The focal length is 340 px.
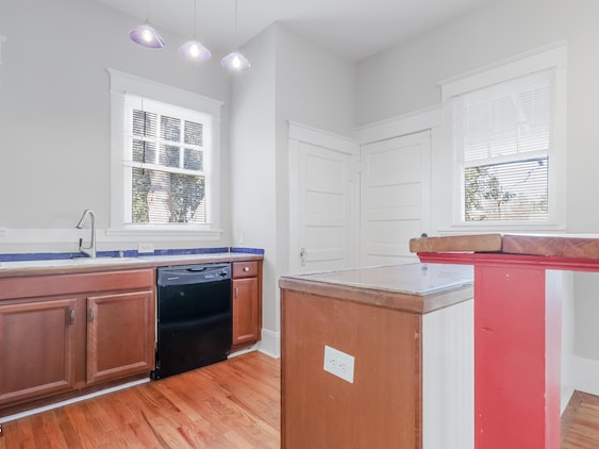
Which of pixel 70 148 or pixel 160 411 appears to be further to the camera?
pixel 70 148

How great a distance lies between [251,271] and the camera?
3.33 m

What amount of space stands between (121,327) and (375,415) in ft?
7.19

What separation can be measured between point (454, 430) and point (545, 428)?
1.69 feet

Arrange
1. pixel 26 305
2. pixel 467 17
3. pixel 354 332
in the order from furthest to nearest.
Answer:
pixel 467 17 → pixel 26 305 → pixel 354 332

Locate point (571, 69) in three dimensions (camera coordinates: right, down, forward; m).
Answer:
(2.07, -1.18, 2.53)

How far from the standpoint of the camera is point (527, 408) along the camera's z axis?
0.52 meters

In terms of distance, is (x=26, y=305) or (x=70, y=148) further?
(x=70, y=148)

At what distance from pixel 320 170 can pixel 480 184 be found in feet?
5.19

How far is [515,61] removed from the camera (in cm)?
280

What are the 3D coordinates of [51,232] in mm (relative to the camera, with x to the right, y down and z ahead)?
(-2009, 64, 2806)

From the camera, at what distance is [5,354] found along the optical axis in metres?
2.08

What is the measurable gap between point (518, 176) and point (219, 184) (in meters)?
2.91

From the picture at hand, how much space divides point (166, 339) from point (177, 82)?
8.22ft

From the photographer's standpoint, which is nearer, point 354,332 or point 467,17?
point 354,332

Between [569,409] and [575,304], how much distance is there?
2.52ft

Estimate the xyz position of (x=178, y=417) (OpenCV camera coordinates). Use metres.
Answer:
(-0.76, 1.21, 2.14)

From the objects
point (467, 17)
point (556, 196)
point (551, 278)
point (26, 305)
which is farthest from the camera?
point (467, 17)

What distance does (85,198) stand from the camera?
299 centimetres

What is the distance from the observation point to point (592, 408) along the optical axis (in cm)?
221

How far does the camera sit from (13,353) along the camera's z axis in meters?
2.11

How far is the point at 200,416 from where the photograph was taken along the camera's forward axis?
7.08ft

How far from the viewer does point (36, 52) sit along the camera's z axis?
278 centimetres
